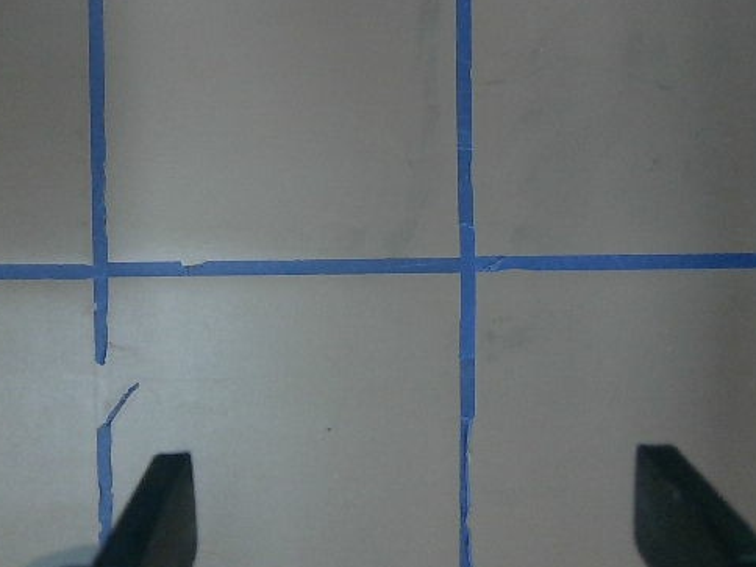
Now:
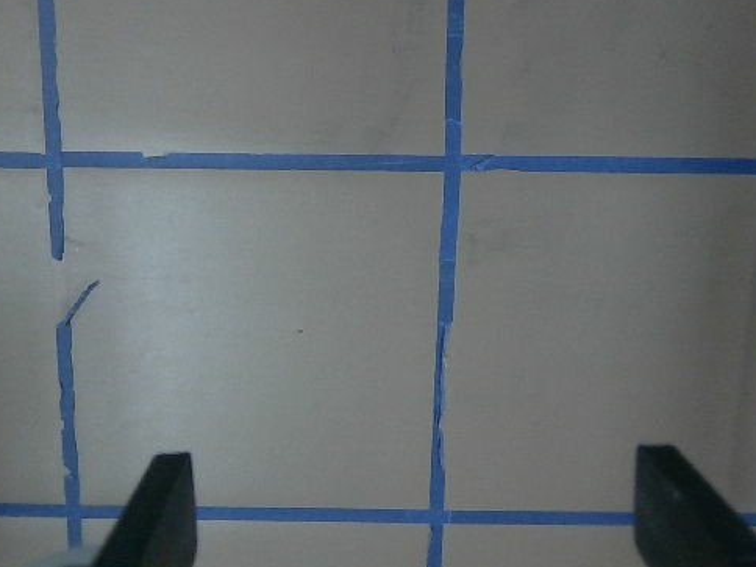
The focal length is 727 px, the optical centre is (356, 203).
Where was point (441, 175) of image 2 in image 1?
[457, 276]
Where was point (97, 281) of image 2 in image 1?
[137, 384]
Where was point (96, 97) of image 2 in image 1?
[140, 213]
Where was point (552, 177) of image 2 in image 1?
[561, 275]
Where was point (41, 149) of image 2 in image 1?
[89, 260]
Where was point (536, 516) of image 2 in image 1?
out of view
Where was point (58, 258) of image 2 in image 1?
[101, 363]
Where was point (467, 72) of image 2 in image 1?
[477, 181]
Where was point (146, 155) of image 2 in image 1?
[184, 264]
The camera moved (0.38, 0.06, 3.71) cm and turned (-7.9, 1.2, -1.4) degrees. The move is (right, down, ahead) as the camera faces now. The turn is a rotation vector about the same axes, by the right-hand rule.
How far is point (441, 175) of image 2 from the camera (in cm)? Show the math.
In image 1: (457, 276)
Lens distortion: small
Corrected for the turn = (457, 276) rotated by (7.9, -1.2, 1.4) degrees = (441, 178)
Shift in y = 178 - 175 = 3 px, too small to triangulate
Depth by eye ~ 45.2 cm
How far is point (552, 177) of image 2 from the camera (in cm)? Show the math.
In image 1: (561, 275)
Lens distortion: small
Corrected for the turn = (561, 275) rotated by (7.9, -1.2, 1.4) degrees = (543, 179)
Shift in x = 543 - 552 = -9 px, too small to triangulate
Depth by eye ~ 45.2 cm
